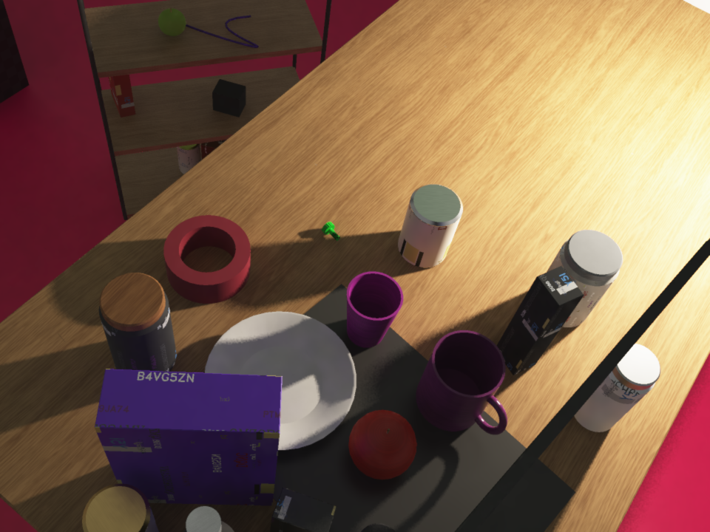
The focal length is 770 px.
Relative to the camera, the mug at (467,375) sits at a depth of 103.1 centimetres.
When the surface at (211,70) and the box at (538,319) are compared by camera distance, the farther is the surface at (211,70).
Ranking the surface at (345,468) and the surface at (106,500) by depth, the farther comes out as the surface at (345,468).
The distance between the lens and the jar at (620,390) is 91.3 centimetres.
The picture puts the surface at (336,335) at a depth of 101.9 centimetres.
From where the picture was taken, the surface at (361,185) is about 120.1 centimetres away.
